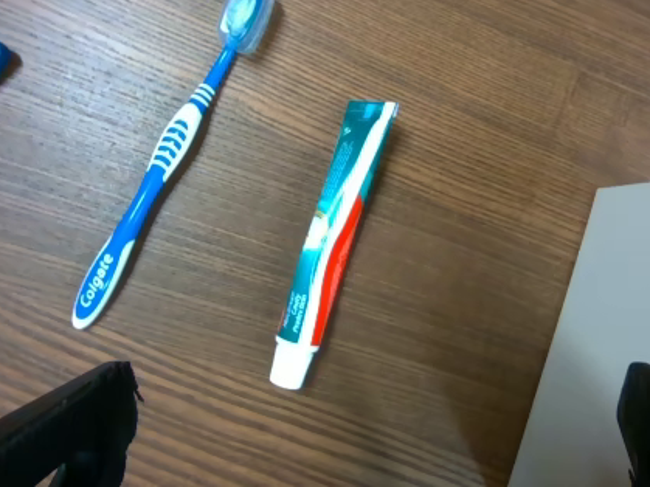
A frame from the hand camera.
what length is the toothpaste
[m] -> 0.143 metres
Would a 0.0098 metres slot accommodate the toothpaste widthwise? -> no
Report the depth value at the toothpaste. [m] -> 0.236 metres
How distant is the container at (613, 348) from the toothpaste at (331, 245)? [m] -> 0.136 metres
